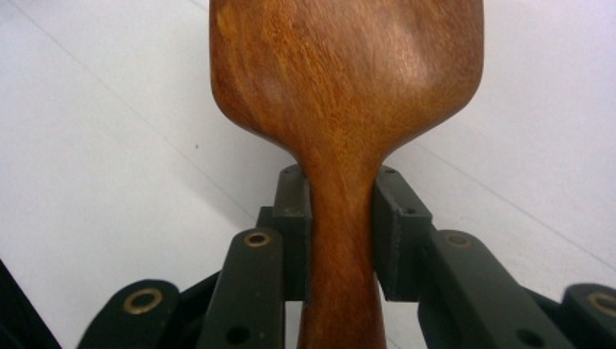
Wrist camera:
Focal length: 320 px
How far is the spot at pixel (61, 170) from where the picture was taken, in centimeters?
The spot at pixel (61, 170) sits about 19.4 centimeters away.
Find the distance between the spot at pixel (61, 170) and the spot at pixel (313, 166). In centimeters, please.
Just about 19.0 centimeters.
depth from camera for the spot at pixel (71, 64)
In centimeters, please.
Looks like 22.8 centimeters.
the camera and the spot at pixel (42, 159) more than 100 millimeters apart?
yes
